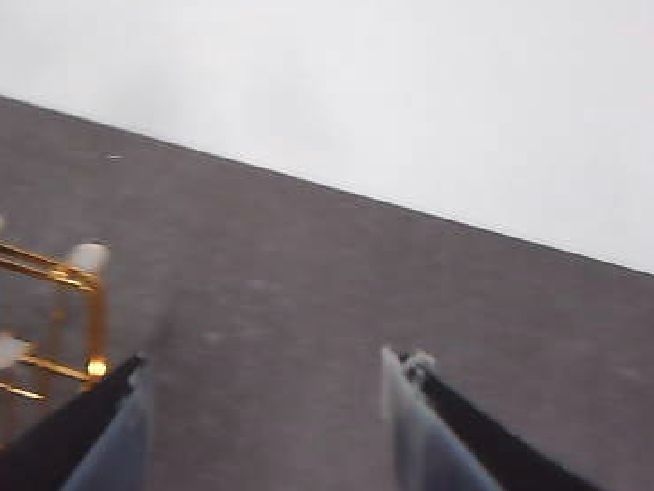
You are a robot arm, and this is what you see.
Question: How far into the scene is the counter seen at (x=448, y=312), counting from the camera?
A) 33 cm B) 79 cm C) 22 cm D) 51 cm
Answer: B) 79 cm

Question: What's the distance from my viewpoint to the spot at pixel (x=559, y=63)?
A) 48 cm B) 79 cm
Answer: B) 79 cm

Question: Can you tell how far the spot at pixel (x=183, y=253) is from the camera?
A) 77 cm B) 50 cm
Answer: A) 77 cm

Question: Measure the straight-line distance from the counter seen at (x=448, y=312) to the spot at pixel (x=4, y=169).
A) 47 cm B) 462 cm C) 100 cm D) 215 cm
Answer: A) 47 cm

